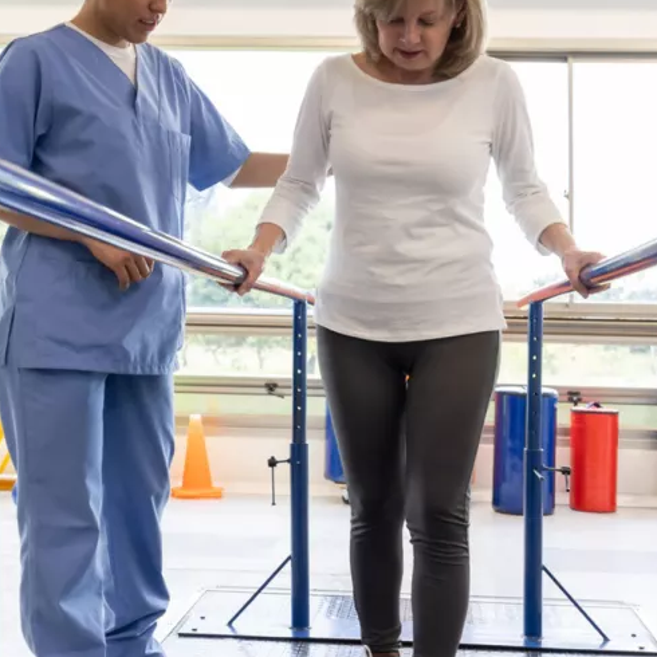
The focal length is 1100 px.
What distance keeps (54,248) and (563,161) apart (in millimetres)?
3826

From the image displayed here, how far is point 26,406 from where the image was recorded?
168 cm

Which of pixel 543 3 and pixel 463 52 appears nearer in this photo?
pixel 463 52

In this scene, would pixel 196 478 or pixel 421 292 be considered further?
pixel 196 478

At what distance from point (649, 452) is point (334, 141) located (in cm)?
370

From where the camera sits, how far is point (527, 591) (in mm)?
2469

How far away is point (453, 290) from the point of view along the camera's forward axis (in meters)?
1.63

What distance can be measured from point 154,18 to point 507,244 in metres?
3.70

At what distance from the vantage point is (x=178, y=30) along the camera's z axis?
5.15m

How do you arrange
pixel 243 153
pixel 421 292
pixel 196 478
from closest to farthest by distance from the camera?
pixel 421 292 → pixel 243 153 → pixel 196 478

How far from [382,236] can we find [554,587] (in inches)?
69.4

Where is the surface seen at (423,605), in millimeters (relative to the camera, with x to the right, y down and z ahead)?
(143, 419, 1674)

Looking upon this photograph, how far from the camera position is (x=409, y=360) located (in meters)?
1.69

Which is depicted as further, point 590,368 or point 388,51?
point 590,368

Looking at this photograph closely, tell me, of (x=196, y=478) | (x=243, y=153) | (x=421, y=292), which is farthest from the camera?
(x=196, y=478)

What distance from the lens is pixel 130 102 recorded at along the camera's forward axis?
5.84ft

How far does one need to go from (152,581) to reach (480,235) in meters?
0.85

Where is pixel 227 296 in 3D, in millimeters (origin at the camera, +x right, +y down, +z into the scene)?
(-498, -155, 5392)

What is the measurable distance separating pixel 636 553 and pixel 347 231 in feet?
7.82

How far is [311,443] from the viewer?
5.09 m

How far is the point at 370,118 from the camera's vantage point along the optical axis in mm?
1688

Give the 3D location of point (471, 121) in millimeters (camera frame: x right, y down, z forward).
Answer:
(217, -315, 1671)

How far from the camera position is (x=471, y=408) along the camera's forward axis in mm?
1637
